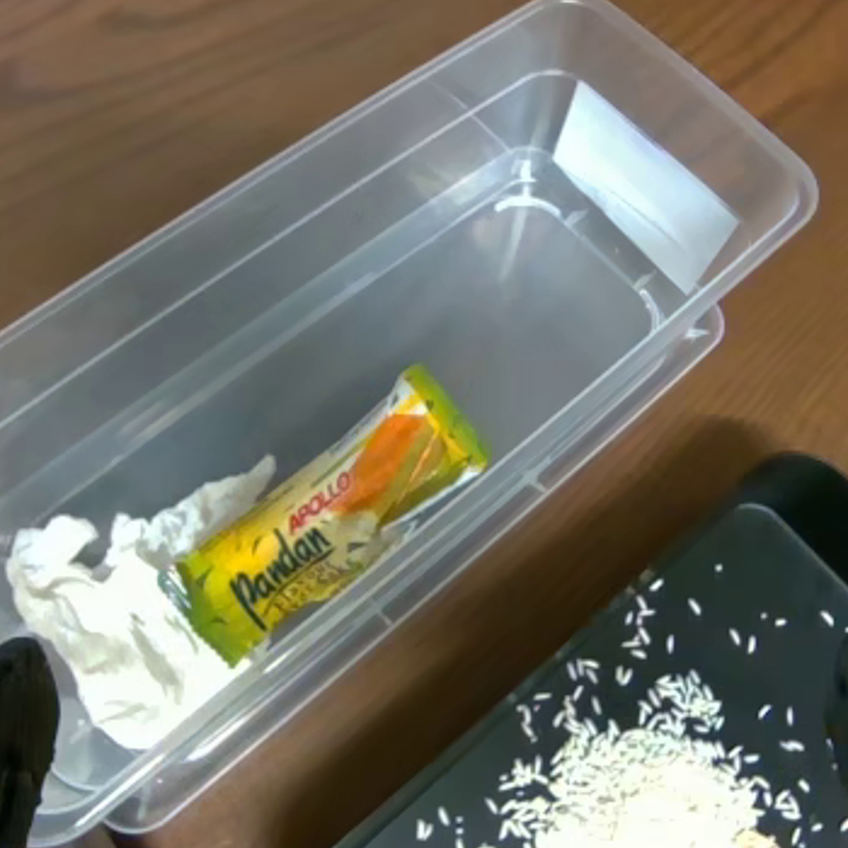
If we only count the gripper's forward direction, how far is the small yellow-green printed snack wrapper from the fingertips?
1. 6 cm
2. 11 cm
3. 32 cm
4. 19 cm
4
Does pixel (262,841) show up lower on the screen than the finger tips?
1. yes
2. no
1
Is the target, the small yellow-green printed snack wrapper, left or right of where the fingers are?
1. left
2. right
1
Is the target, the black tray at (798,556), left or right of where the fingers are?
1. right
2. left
1
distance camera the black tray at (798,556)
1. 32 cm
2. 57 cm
1
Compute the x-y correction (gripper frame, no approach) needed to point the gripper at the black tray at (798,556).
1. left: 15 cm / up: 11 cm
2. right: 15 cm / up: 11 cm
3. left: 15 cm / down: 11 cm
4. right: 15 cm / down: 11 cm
4
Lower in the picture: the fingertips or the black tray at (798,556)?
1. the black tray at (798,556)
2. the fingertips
2
